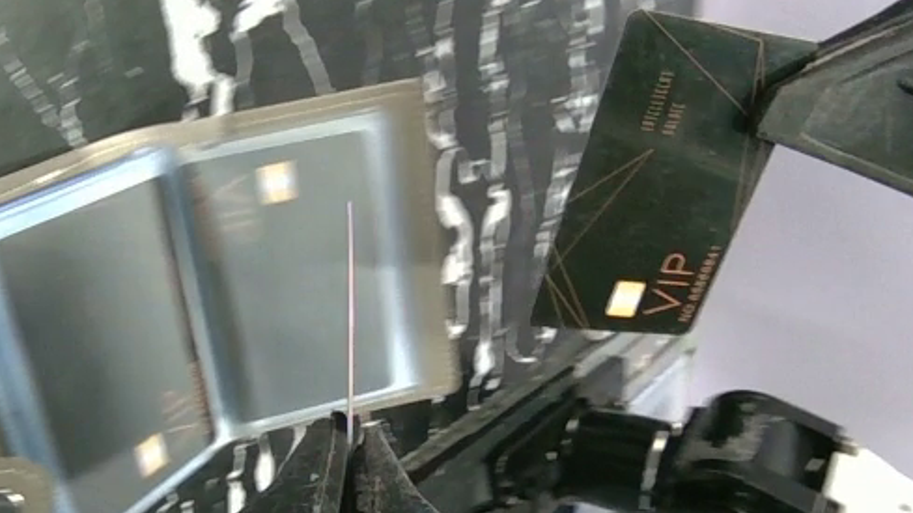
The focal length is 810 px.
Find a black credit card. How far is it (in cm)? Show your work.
Position in the image: (673, 157)
Edge pixels: (622, 331), (723, 26)
Size in pixels = sqrt((723 - 622)^2 + (331 - 26)^2) = 321 px
Physical size ≈ 8.3 cm
Distance from the camera = focal length * physical size / size in pixels = 810 * 8.3 / 321 = 20.9 cm
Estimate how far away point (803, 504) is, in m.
0.411
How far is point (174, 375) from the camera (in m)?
0.230
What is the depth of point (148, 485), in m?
0.229
